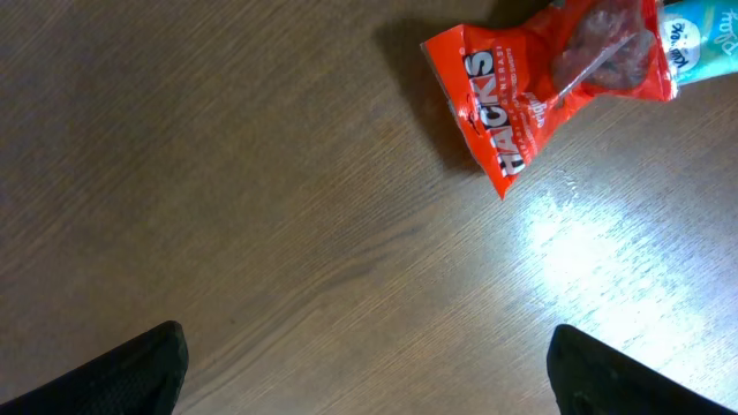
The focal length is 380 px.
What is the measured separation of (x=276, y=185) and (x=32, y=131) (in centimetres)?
17.9

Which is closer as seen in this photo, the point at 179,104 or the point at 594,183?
the point at 179,104

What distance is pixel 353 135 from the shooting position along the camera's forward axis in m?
0.28

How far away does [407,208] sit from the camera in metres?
0.29

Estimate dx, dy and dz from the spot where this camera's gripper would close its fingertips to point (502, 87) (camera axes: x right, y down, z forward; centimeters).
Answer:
(8.5, -10.9, 13.8)

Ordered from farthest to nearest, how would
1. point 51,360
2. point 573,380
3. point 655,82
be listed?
1. point 51,360
2. point 655,82
3. point 573,380

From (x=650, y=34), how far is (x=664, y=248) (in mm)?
175

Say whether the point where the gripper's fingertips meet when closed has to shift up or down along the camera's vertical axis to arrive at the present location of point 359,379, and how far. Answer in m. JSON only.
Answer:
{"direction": "down", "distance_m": 0.112}

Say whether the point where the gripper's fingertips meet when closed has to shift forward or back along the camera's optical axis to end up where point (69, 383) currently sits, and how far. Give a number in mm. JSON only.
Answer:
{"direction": "back", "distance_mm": 32}

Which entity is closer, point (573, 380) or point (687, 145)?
point (573, 380)

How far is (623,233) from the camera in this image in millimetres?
300

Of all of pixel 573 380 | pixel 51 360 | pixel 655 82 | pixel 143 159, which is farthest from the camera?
pixel 51 360

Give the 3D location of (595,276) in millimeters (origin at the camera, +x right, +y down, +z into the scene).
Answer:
(190, 58, 306)

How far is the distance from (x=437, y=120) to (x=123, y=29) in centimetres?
23.2

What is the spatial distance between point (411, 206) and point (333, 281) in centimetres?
8.5

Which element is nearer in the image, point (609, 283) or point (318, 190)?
point (318, 190)

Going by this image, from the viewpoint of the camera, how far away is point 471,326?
12.21 inches

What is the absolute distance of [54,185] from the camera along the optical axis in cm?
27.7

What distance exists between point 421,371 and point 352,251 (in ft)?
0.40

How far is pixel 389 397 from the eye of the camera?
31.9 centimetres

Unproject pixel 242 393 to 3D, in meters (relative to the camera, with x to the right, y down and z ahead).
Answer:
(-0.104, 0.158, 0.313)

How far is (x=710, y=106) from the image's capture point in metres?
0.28

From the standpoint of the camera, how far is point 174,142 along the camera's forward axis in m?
0.28

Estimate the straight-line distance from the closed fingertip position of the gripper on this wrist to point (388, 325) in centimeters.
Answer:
22.2

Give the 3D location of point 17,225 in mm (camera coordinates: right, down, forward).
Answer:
(-264, 15, 281)

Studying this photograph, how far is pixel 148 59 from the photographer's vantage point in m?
0.26

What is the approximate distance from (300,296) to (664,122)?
31.4 cm
